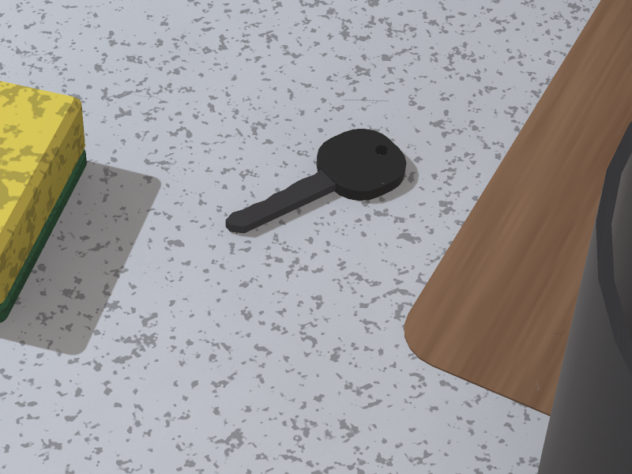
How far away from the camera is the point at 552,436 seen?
0.331 meters

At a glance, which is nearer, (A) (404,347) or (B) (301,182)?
(A) (404,347)

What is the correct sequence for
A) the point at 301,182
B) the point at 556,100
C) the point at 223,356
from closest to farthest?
1. the point at 223,356
2. the point at 301,182
3. the point at 556,100

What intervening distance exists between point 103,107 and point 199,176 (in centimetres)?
4.0

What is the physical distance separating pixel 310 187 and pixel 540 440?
9.9 cm

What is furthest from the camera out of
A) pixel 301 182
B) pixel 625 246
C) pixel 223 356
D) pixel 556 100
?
pixel 556 100

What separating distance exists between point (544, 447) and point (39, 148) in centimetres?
15.2

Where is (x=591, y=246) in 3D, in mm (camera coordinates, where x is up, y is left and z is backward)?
(-2, -53, -295)

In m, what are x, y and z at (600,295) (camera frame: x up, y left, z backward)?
(-0.011, -0.052, -0.280)

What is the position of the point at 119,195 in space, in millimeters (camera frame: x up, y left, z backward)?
(12, 55, -422)

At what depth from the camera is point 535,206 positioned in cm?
42.6

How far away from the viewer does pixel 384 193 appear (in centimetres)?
42.7

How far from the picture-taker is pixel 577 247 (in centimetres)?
41.6

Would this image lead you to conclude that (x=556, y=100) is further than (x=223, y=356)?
Yes

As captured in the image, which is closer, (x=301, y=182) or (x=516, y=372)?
(x=516, y=372)

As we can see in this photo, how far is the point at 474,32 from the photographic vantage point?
0.477m

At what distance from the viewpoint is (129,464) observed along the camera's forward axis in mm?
362

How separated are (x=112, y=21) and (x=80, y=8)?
0.48 inches

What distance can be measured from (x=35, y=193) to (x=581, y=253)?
147 mm

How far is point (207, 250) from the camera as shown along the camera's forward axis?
0.410 m

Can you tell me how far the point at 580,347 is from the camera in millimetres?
298

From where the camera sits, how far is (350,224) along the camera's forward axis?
41.9 centimetres
